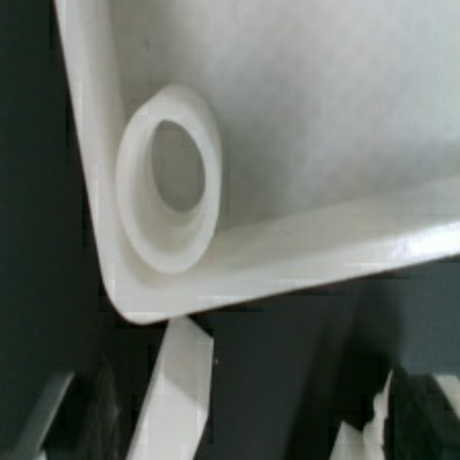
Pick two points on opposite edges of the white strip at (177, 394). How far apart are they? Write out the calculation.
Physical span ≈ 2.4 cm
Edge pixels: (148, 385), (209, 404)
Apparent span = √((209 - 148)² + (404 - 385)²) = 64 px
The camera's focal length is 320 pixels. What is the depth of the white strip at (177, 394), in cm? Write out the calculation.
Depth = focal length · physical span / apparent span = 320 · 2.4 / 64 = 12.0 cm
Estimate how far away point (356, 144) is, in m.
0.128
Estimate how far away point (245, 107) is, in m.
0.126
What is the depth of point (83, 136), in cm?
10.1
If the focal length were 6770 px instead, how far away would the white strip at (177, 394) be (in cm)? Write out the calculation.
Depth = focal length · physical span / apparent span = 6770 · 2.4 / 64 = 253.9 cm
